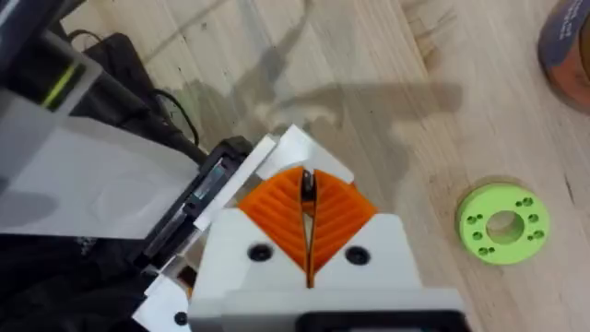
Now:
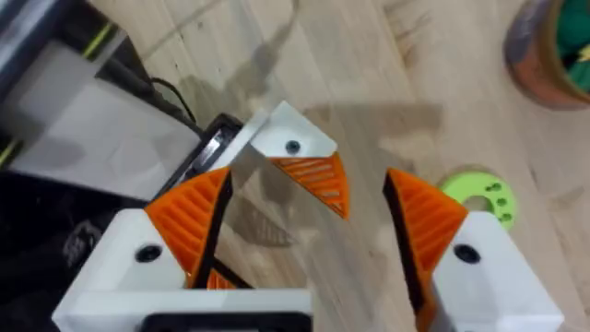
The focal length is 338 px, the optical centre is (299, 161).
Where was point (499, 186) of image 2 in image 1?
[530, 201]
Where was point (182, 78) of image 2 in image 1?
[186, 83]
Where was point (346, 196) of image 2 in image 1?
hidden
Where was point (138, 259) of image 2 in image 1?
on the gripper
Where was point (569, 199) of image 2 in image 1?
out of view
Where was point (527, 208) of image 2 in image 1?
[561, 225]
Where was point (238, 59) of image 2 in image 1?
[245, 62]
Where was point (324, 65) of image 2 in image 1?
[338, 68]
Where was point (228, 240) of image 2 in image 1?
hidden
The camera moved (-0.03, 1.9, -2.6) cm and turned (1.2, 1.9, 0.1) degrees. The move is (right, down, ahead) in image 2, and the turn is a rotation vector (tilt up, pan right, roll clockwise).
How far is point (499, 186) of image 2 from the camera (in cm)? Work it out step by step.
In image 1: (530, 201)
Lens distortion: small
Without the rotation = (530, 201) rotated by (-1.2, -1.9, -0.1) degrees = (515, 207)
Parallax in y = 207 - 186 = 21 px
Pixels from centre = 207 - 161 = 46 px
Depth = (focal length * move down - pixels from centre * move ahead) / parallax = (338 * 1.9 - 46 * (-2.6)) / 21 = (642.2 - (-119.6)) / 21 = 761.8 / 21 = 36.3 cm
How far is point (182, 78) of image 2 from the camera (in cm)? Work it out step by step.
In image 1: (186, 83)
Lens distortion: small
Without the rotation = (186, 83) rotated by (-1.2, -1.9, -0.1) degrees = (174, 90)
Parallax in y = 90 - 78 = 12 px
Pixels from centre = 90 - 161 = -71 px
Depth = (focal length * move down - pixels from centre * move ahead) / parallax = (338 * 1.9 - (-71) * (-2.6)) / 12 = (642.2 - 184.6) / 12 = 457.6 / 12 = 38.1 cm
